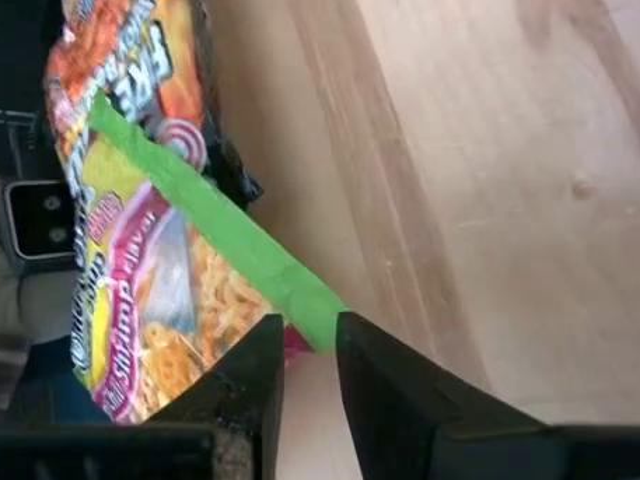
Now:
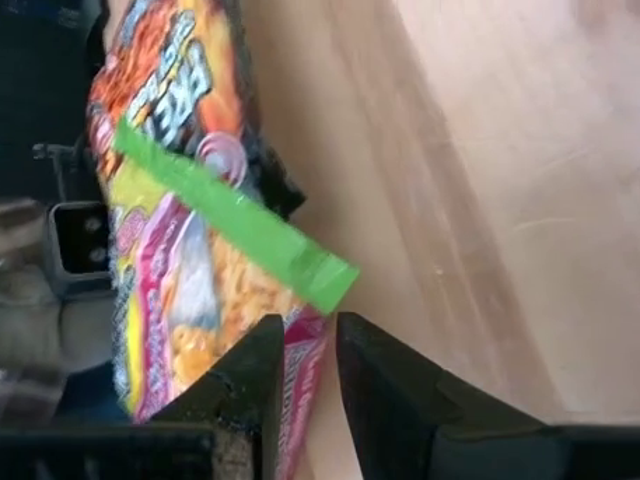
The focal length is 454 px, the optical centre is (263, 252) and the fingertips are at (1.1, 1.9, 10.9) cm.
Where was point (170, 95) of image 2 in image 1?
[129, 77]
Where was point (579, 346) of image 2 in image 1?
[511, 339]
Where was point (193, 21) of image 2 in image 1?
[153, 3]
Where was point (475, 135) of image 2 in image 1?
[426, 134]
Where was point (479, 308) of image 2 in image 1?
[424, 300]
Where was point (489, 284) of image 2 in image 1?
[434, 279]
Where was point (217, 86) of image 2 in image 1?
[178, 70]
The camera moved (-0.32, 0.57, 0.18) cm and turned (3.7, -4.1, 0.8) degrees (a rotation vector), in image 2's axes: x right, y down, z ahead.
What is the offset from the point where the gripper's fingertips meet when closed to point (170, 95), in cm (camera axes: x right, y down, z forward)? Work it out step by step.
Same point in image 1: (129, 77)
Lens distortion: small
Without the rotation = (129, 77) rotated by (-3.7, 4.1, -0.8) degrees = (164, 114)
Shift in y = 114 − 95 = 19 px
Pixels from centre = 114 − 252 = -138 px
Depth = (focal length × move down − pixels from centre × move ahead) ÷ shift = (454 × 0.57 − (-138) × 0.18) ÷ 19 = (258.78 − (-24.84)) ÷ 19 = 283.62 ÷ 19 = 14.9 cm
Right of the camera = (x − centre x) × depth ÷ focal length = (170 − 263) × 14.9 ÷ 454 = -3.1 cm
Down from the camera = (y − centre y) × depth ÷ focal length = (95 − 252) × 14.9 ÷ 454 = -5.2 cm
Offset = (right, down, depth) − fingertips = (-3.1, -5.2, 14.9) − (1.1, 1.9, 10.9) = (-4.2, -7.1, 4.0) cm
Is that point where the fingertips would close? no
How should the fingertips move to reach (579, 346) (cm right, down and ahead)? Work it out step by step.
Same point in image 1: (511, 339)
Lens distortion: small
Without the rotation = (511, 339) rotated by (-3.7, 4.1, -0.8) degrees = (561, 370)
Shift in y = 370 − 346 = 24 px
Pixels from centre = 370 − 252 = 118 px
Depth = (focal length × move down − pixels from centre × move ahead) ÷ shift = (454 × 0.57 − 118 × 0.18) ÷ 24 = (258.78 − 21.24) ÷ 24 = 237.54 ÷ 24 = 9.9 cm
Right of the camera = (x − centre x) × depth ÷ focal length = (579 − 263) × 9.9 ÷ 454 = 6.9 cm
Down from the camera = (y − centre y) × depth ÷ focal length = (346 − 252) × 9.9 ÷ 454 = 2.0 cm
Offset = (right, down, depth) − fingertips = (6.9, 2.0, 9.9) − (1.1, 1.9, 10.9) = (5.8, 0.1, -1.0) cm
Is that point where the fingertips would close? no
